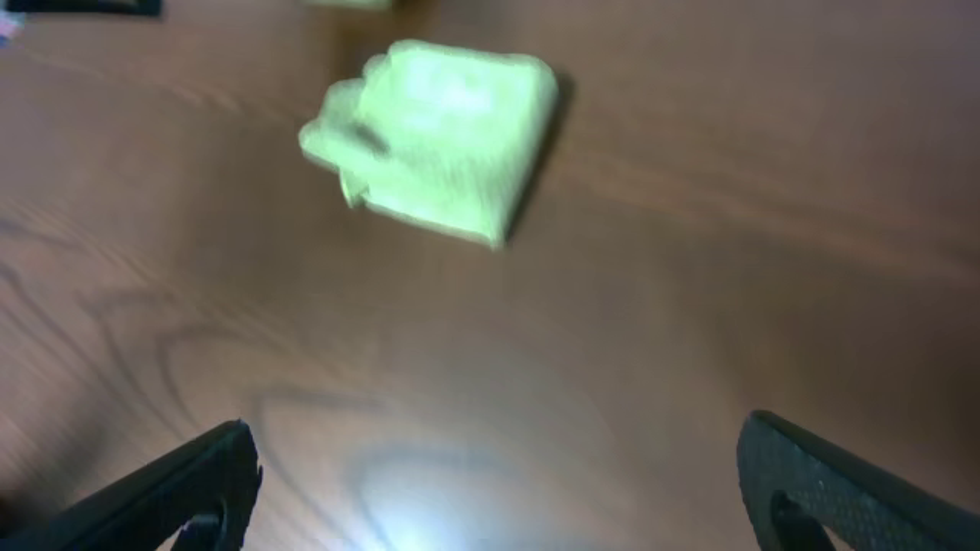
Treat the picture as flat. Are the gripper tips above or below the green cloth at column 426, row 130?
below
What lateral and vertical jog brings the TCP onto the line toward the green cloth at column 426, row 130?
left: 4.3 centimetres / up: 1.8 centimetres
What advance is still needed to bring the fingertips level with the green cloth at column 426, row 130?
about 28.4 centimetres
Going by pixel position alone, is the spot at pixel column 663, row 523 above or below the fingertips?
below
